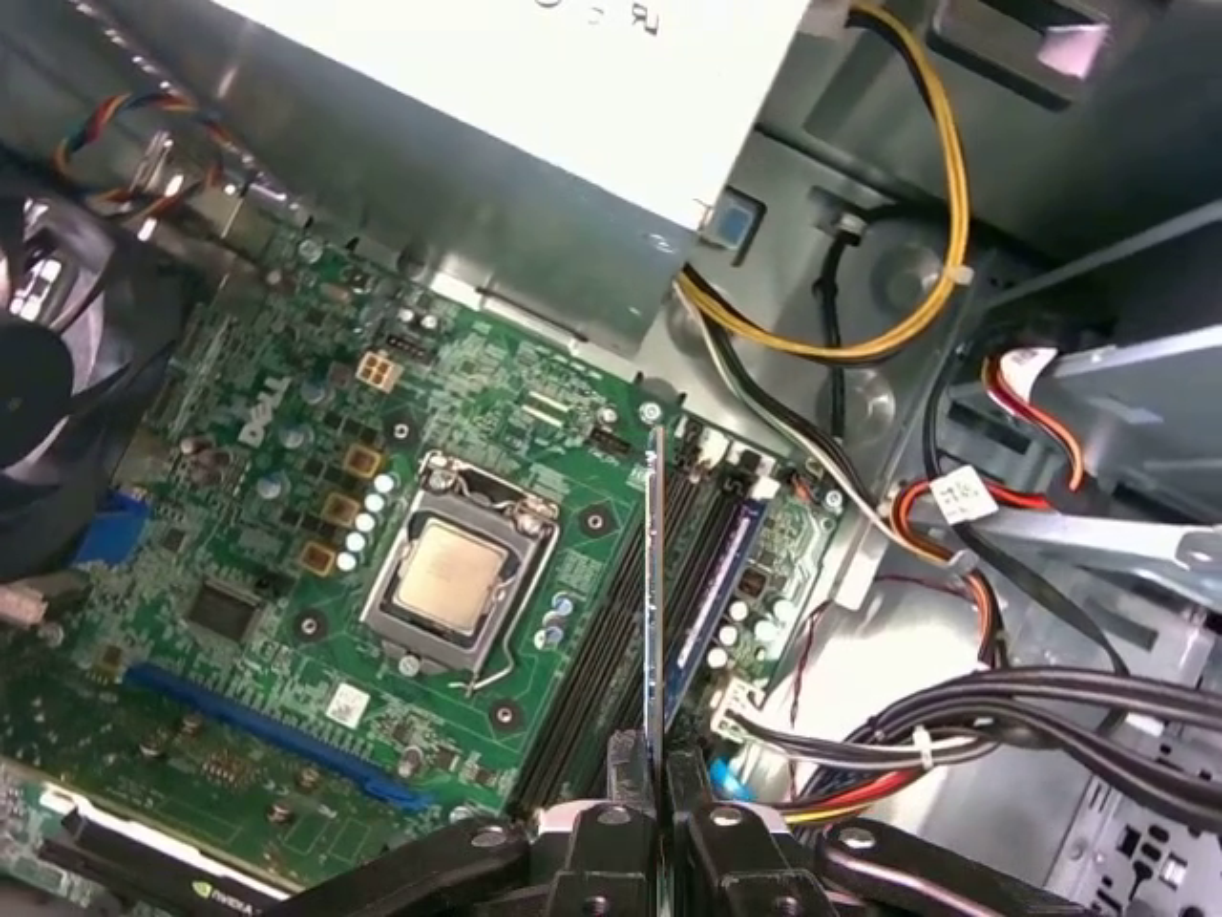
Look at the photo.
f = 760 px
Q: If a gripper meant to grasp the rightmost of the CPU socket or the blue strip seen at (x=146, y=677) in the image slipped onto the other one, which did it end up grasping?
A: the blue strip
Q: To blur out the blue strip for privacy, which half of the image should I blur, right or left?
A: left
